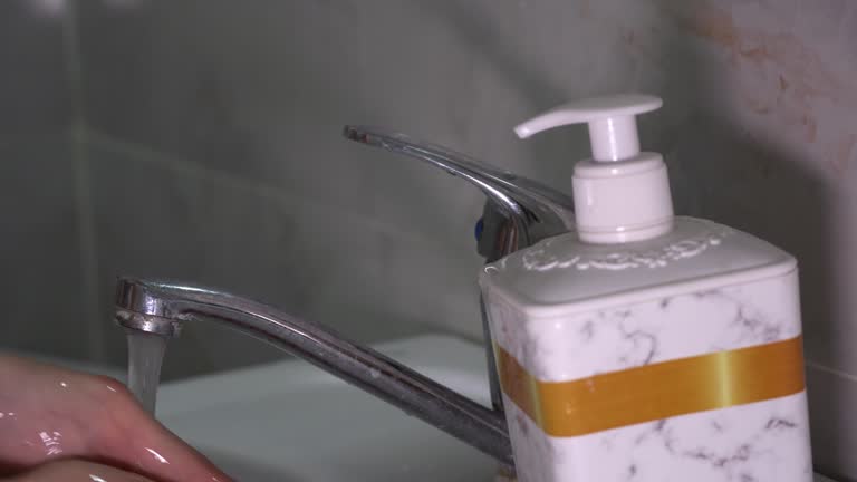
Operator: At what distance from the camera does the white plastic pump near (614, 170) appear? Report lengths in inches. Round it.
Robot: 23 in
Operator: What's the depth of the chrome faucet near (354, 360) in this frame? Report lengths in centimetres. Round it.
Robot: 68 cm
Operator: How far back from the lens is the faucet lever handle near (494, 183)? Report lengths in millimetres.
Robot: 702 mm
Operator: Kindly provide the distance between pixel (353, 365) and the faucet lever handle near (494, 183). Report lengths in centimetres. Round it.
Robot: 9 cm
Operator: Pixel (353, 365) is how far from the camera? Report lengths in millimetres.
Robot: 682 mm
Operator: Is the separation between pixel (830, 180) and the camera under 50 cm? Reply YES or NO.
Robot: NO
